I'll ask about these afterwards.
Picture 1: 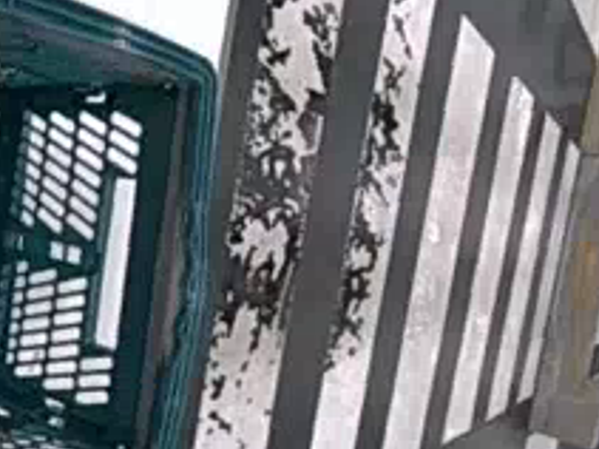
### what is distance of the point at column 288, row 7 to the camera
approximately 1.88m

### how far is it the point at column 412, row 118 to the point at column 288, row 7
approximately 1.01m

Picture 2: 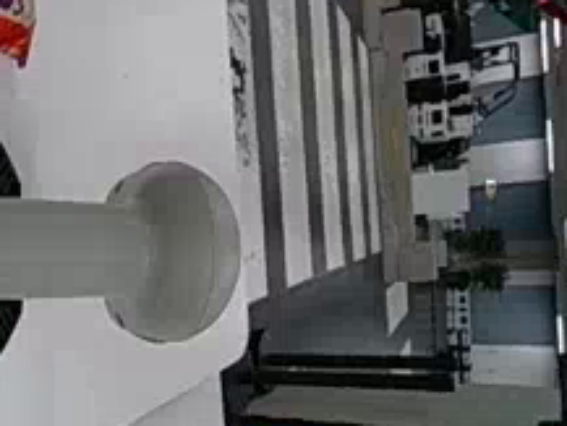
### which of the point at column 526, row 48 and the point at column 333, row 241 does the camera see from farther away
the point at column 526, row 48

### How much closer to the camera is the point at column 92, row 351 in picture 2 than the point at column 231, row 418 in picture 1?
1.52m

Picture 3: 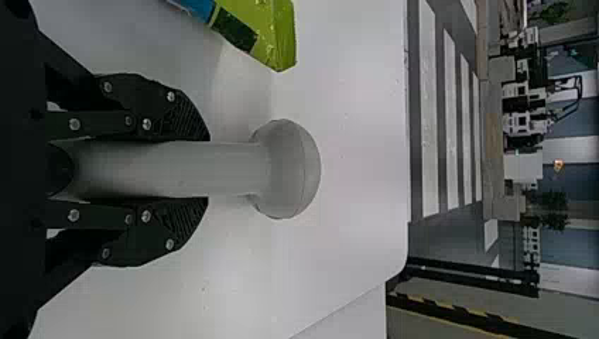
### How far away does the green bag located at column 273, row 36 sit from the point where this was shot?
approximately 0.22m

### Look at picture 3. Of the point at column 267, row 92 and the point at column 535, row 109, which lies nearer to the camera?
the point at column 267, row 92

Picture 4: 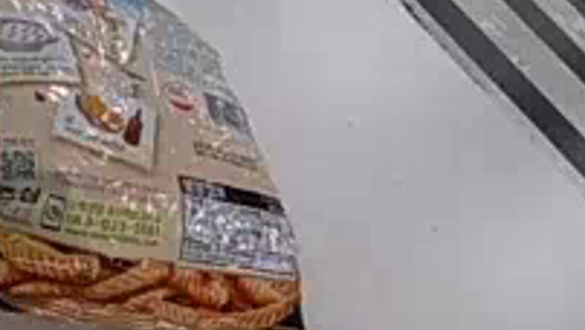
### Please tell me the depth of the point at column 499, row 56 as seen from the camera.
approximately 3.00m

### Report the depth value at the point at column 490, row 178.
approximately 0.50m

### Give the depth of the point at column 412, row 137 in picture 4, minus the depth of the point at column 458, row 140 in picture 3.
-3.71m

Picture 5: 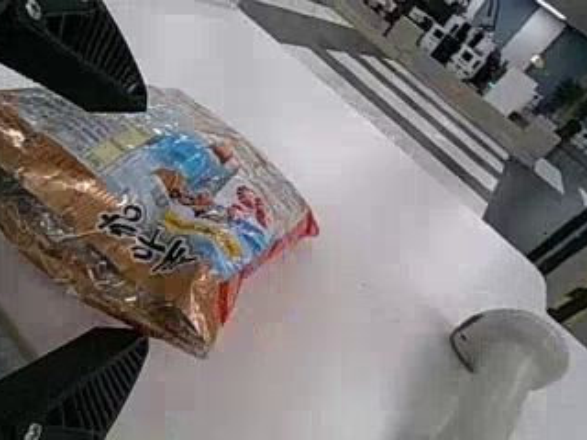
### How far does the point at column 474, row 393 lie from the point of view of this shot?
approximately 0.26m

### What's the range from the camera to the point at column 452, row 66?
approximately 8.22m

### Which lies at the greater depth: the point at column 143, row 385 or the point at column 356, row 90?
the point at column 356, row 90

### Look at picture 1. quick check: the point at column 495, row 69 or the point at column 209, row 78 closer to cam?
the point at column 209, row 78

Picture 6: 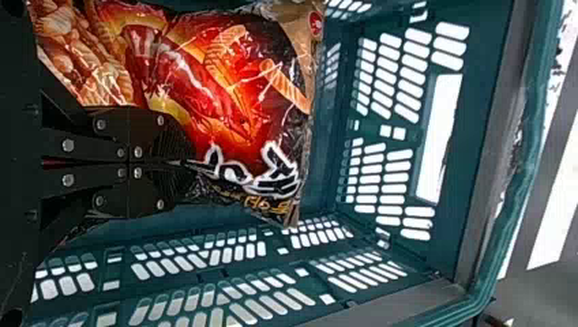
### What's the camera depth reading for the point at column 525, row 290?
approximately 2.46m

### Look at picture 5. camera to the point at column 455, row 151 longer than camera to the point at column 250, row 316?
yes

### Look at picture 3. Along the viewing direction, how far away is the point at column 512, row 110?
approximately 7.73m

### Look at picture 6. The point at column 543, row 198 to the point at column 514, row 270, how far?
approximately 0.60m

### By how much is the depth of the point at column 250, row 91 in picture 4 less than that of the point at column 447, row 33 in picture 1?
2.50m

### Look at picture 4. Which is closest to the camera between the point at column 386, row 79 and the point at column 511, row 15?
the point at column 386, row 79

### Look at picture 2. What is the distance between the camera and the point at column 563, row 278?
approximately 13.03m

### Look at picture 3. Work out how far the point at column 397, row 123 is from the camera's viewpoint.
approximately 0.51m

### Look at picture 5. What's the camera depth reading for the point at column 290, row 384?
approximately 0.24m

